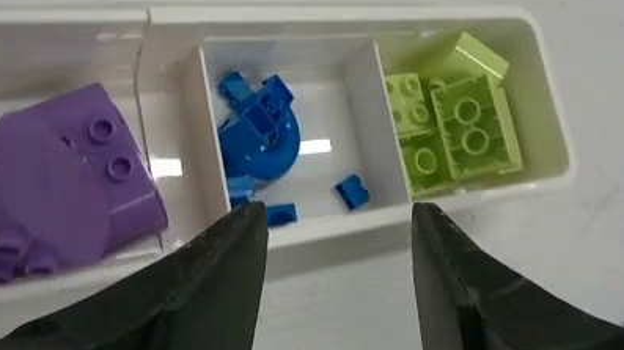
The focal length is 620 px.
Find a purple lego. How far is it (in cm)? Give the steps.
Pixel: (33, 195)
Edges: (4, 117), (49, 274)
Size in the image = sqrt((49 - 4)**2 + (274 - 117)**2) = 163 px
Physical size ~ 5.2 cm
Distance = focal length * physical size / size in the image = 620 * 5.2 / 163 = 19.8 cm
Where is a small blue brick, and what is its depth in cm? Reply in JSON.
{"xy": [352, 190], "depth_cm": 31.1}
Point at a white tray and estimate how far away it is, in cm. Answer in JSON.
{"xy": [159, 60], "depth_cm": 26.7}
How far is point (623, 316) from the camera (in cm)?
38.6
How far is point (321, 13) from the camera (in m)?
0.268
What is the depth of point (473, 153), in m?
0.305
